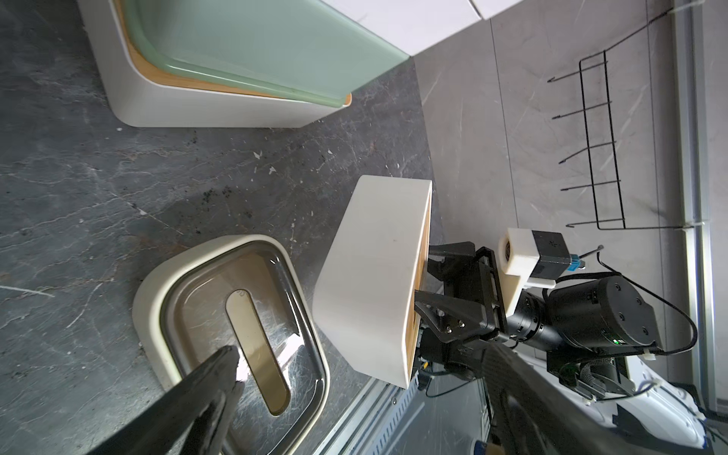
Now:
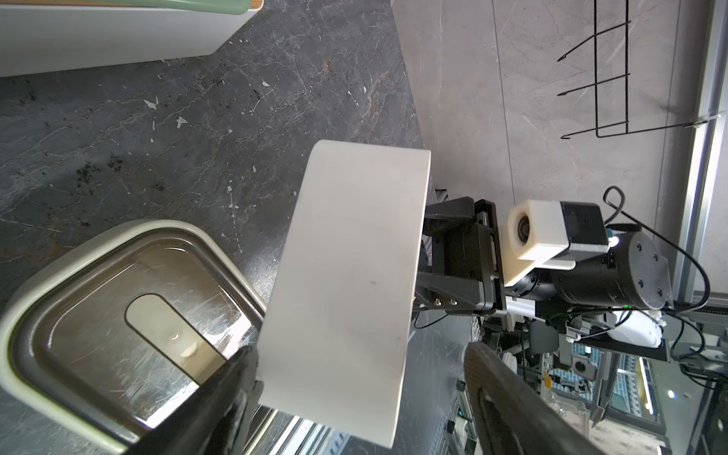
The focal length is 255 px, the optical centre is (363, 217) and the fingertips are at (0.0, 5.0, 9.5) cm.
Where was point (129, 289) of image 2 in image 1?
[233, 283]
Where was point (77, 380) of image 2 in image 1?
[190, 344]
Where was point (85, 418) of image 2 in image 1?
[182, 375]
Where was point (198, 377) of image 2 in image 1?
[256, 373]
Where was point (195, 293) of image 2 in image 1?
[270, 298]
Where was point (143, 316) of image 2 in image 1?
[235, 306]
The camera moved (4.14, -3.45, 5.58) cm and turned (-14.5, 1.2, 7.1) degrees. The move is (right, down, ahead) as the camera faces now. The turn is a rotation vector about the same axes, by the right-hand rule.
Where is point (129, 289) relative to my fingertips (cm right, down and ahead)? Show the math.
Match in image 1: (233, 283)
Lens distortion: small
Without the rotation = (233, 283) rotated by (14.5, -1.2, -7.1) degrees = (237, 233)
Parallax in x = 237 - 129 = 108 px
Pixels from centre = 237 - 363 = -126 px
Depth = (focal length · move right - pixels from centre · move ahead) / parallax = (255 · 4.14 - (-126) · 5.58) / 108 = (1055.7 - (-703.08)) / 108 = 1758.78 / 108 = 16.3 cm
Right of the camera ≈ -15.0 cm
Down from the camera ≈ 4.3 cm
Offset = (right, down, depth) - fingertips = (-15.0, 4.3, 16.3) - (0.0, 5.0, 9.5) = (-15.0, -0.7, 6.8) cm
Between the fingers? no
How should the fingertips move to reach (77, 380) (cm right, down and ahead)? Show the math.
Match in image 1: (190, 344)
Lens distortion: small
Without the rotation = (190, 344) rotated by (14.5, -1.2, -7.1) degrees = (211, 291)
Parallax in x = 211 - 77 = 134 px
Pixels from centre = 211 - 363 = -152 px
Depth = (focal length · move right - pixels from centre · move ahead) / parallax = (255 · 4.14 - (-152) · 5.58) / 134 = (1055.7 - (-848.16)) / 134 = 1903.86 / 134 = 14.2 cm
Right of the camera ≈ -16.0 cm
Down from the camera ≈ 8.5 cm
Offset = (right, down, depth) - fingertips = (-16.0, 8.5, 14.2) - (0.0, 5.0, 9.5) = (-16.0, 3.5, 4.7) cm
Between the fingers? no
